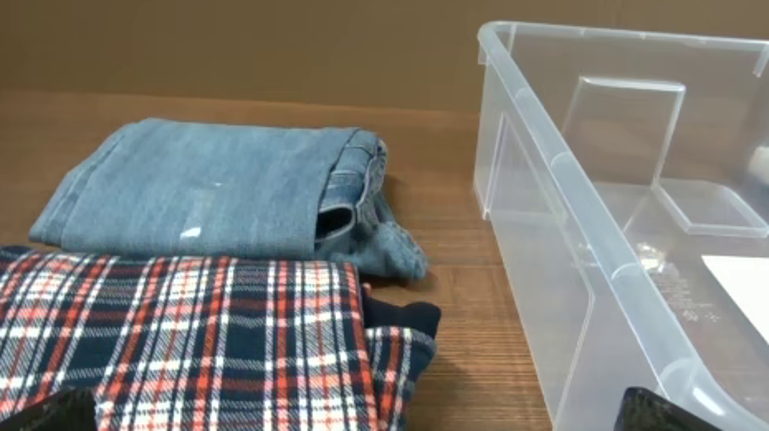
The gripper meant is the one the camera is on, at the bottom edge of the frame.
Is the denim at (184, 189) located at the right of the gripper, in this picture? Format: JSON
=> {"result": false}
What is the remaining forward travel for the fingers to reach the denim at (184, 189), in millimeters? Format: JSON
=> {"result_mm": 272}
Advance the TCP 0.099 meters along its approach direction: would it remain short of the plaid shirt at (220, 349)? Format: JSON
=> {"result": true}
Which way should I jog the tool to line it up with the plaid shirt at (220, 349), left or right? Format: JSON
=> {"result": "left"}
